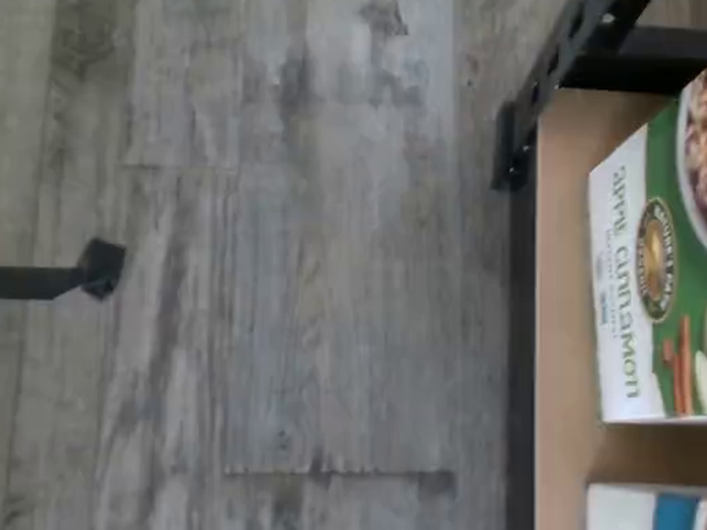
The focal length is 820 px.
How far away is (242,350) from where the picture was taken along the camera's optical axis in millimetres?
479

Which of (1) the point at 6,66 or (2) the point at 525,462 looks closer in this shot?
(2) the point at 525,462

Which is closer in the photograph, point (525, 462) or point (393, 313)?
point (525, 462)

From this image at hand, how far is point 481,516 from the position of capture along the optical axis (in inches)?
18.15

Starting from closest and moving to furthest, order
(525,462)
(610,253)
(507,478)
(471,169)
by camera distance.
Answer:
(610,253), (525,462), (507,478), (471,169)

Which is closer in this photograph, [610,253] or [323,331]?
[610,253]

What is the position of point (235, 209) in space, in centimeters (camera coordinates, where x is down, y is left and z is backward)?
(-3.3, 7.0, -50.0)

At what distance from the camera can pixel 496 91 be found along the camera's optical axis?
0.52m

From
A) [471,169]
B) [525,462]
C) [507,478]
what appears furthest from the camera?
[471,169]

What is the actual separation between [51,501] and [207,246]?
0.540 feet

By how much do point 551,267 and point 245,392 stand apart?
0.613 ft

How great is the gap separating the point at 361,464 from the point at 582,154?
0.685ft

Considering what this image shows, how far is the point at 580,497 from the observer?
15.31 inches

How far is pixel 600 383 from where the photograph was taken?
1.287ft

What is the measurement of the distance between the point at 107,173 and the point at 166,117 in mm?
49

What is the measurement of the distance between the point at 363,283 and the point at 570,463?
0.535ft

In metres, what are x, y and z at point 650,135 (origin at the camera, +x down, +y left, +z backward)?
(-0.053, -0.122, -0.340)

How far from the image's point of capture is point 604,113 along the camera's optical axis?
1.416ft

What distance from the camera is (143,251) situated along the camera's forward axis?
49.3 cm

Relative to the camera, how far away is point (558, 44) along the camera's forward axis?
38.2 cm

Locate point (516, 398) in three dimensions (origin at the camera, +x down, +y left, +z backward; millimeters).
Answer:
(75, -91, -456)

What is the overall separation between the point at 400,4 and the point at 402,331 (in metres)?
0.21

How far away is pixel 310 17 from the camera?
529 mm
